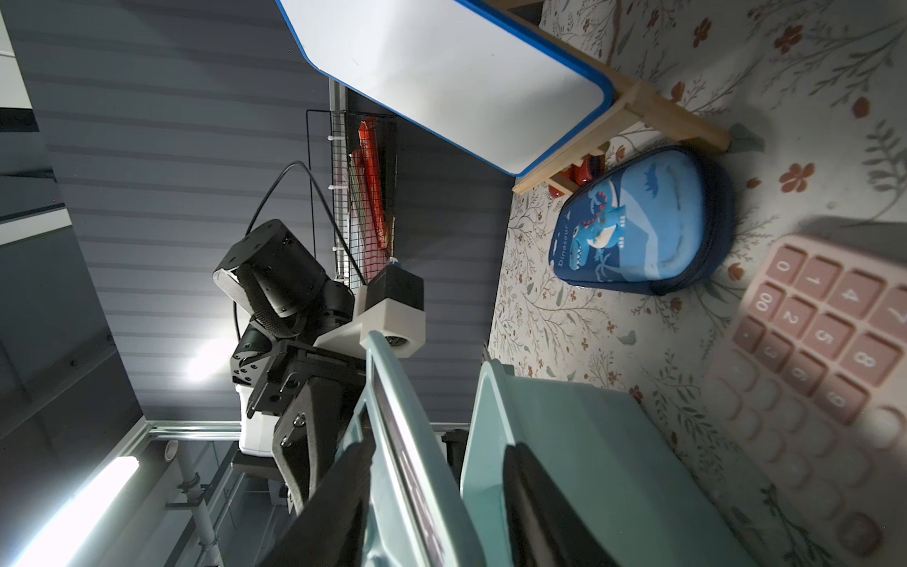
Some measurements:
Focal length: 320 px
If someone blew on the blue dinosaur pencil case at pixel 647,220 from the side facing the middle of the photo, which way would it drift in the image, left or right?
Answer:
right
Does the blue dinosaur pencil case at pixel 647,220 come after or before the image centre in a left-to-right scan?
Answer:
after
